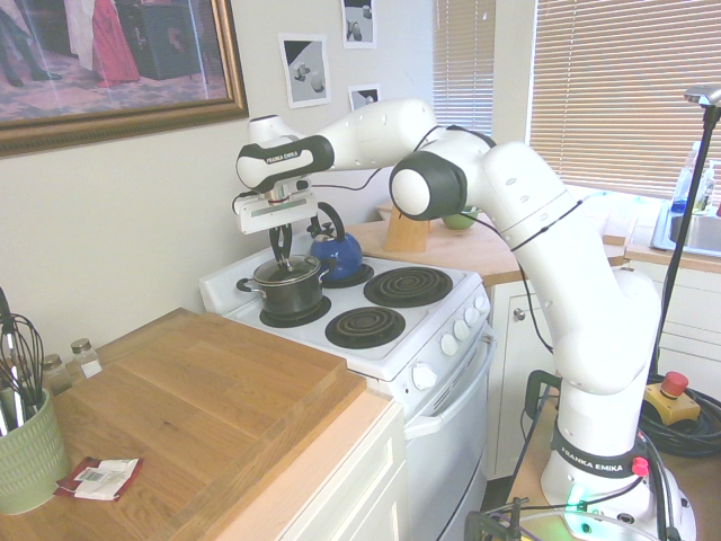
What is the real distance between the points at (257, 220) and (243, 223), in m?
0.033
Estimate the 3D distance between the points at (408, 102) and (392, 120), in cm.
3.7
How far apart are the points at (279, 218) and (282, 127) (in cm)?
21.9
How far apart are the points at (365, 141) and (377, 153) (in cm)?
2.8
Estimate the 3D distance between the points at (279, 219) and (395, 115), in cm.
47.5
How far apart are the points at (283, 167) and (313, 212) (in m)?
0.295
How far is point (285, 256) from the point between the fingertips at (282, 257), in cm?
1.4
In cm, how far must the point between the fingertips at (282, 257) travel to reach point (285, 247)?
3.4
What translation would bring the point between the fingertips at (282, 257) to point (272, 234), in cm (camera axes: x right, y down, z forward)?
-1.5, -5.3, -5.3
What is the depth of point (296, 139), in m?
0.935
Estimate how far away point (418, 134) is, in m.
0.695
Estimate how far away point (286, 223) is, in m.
1.105
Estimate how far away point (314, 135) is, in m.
0.784
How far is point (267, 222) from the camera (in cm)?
106.9
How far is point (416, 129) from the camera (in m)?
0.691
